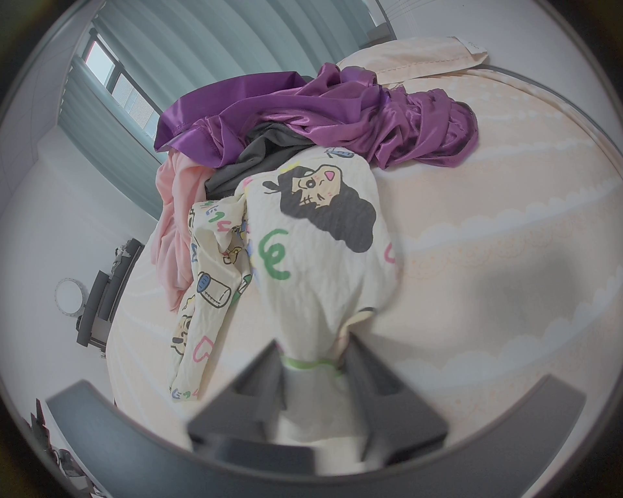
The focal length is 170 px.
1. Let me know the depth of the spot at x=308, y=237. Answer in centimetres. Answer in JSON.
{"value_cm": 7.7}
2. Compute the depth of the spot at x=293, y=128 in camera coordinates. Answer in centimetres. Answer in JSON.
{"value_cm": 11.9}
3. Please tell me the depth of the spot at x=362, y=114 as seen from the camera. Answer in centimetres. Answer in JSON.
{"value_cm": 11.3}
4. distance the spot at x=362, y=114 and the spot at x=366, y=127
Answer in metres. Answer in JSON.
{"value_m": 0.013}
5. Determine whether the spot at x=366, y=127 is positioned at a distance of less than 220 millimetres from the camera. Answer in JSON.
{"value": true}
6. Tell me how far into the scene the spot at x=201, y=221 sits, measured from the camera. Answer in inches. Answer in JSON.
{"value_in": 4.3}
